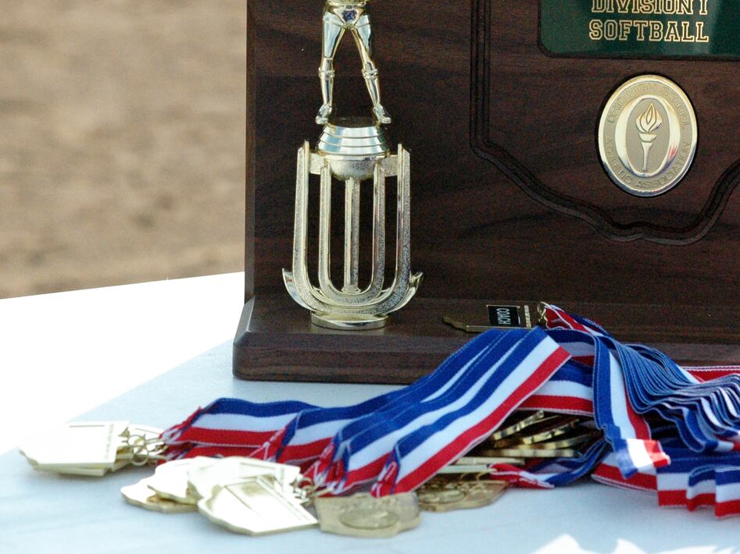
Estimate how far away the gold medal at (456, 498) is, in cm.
173.7
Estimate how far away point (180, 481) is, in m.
1.735
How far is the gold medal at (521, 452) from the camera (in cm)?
176.6
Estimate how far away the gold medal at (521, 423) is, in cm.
177.2
